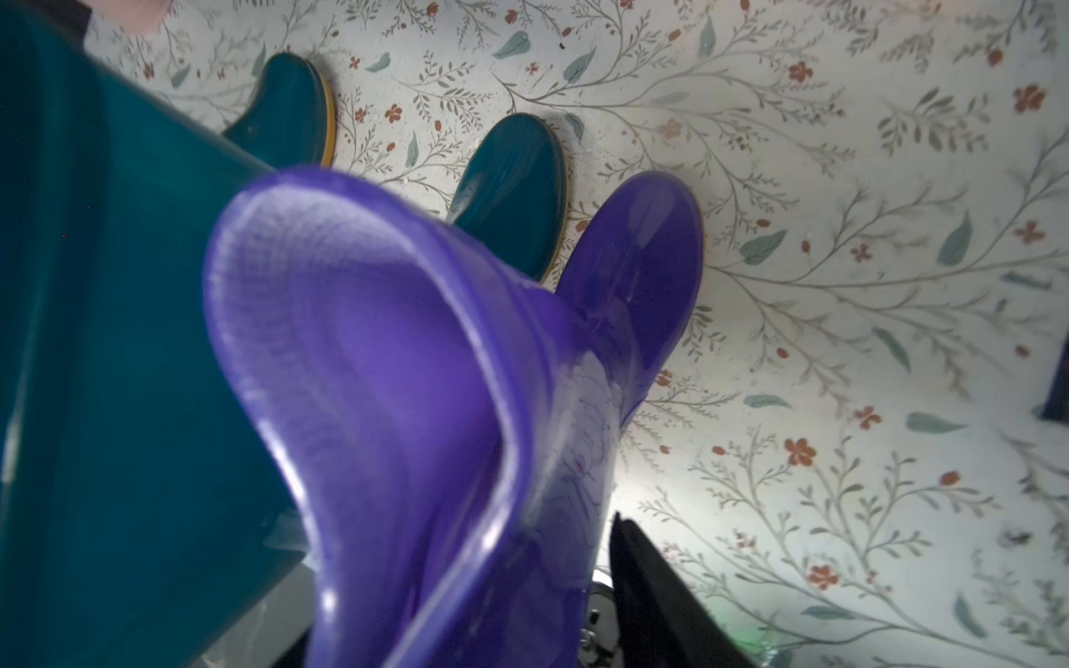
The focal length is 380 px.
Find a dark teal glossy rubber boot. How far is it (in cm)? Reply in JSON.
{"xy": [510, 198], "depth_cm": 26.2}
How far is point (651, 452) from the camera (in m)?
0.283
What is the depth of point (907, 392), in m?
0.244
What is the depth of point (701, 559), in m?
0.272
